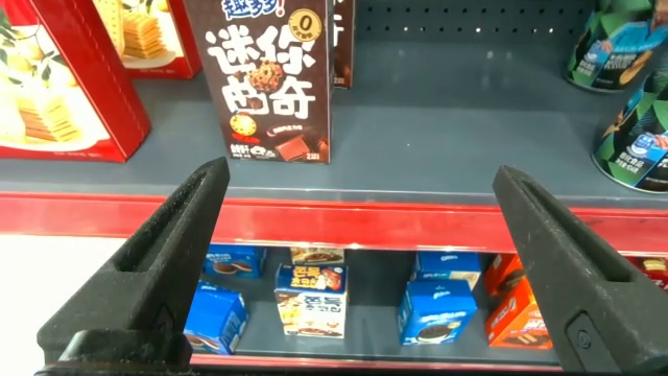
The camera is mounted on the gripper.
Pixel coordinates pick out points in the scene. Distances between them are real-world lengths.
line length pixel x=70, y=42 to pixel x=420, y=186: 28cm
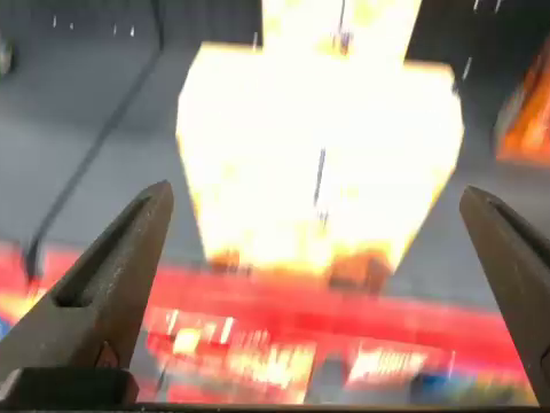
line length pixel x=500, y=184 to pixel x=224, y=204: 25cm
